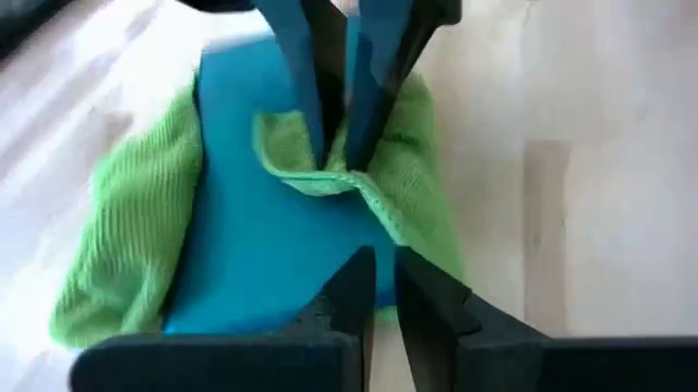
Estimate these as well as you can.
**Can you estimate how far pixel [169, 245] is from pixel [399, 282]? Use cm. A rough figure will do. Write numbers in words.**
twelve centimetres

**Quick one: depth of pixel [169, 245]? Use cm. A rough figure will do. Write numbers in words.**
seventeen centimetres

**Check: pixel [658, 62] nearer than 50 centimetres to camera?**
yes

